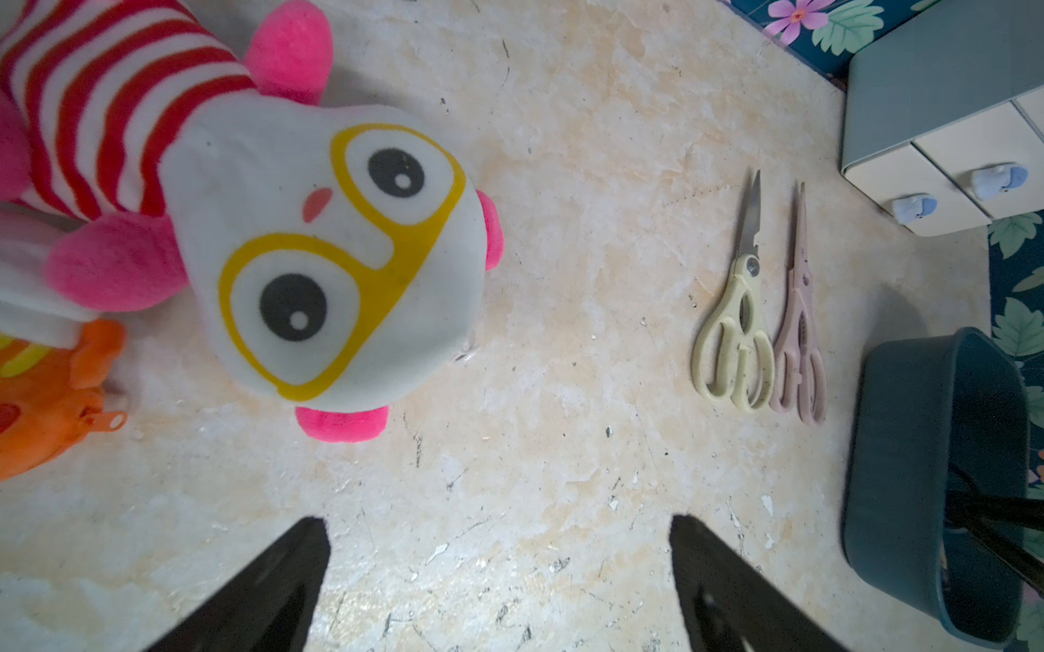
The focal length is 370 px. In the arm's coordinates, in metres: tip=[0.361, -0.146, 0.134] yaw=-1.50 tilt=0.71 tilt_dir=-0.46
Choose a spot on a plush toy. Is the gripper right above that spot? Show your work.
Plush toy: at (321, 220)
Spot straight below the gripper: (421, 451)
Offset right in the picture ≈ -0.050 m
Offset up in the picture ≈ 0.086 m
Picture right, in the arm's axes = (cos(yaw), sin(yaw)) = (cos(-1.50), sin(-1.50)) = (0.071, -0.997)
Picture up, in the arm's axes = (-sin(yaw), cos(yaw)) = (0.997, 0.071)
Move = offset right × picture right + offset up × picture up = -0.050 × (0.071, -0.997) + 0.086 × (0.997, 0.071) = (0.082, 0.056) m
Goal = tip + move = (0.361, -0.146) + (0.082, 0.056) = (0.443, -0.090) m
Distance to move = √(0.082² + 0.056²) = 0.099 m
Lined up (within 0.02 m)? 0.099 ≥ 0.02, so no
